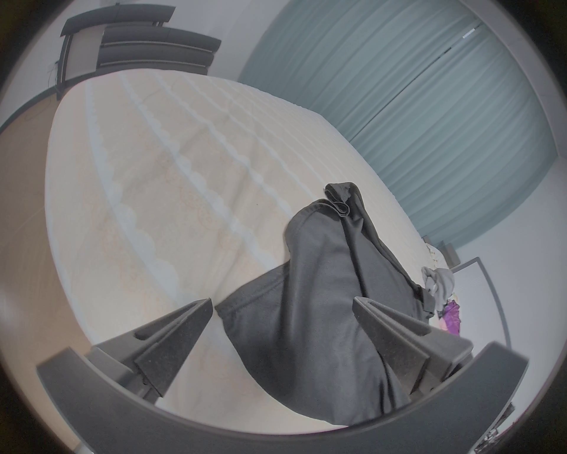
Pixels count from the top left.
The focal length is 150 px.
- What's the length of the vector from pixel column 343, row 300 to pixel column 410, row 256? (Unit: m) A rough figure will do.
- 0.52 m
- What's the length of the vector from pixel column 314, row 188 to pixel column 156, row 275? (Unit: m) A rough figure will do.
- 0.26 m
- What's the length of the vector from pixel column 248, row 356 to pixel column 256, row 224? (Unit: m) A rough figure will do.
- 0.12 m
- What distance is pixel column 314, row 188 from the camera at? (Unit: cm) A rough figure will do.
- 27 cm
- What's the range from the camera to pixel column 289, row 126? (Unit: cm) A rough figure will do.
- 40 cm
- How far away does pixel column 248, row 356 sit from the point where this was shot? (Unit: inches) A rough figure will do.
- 3 in
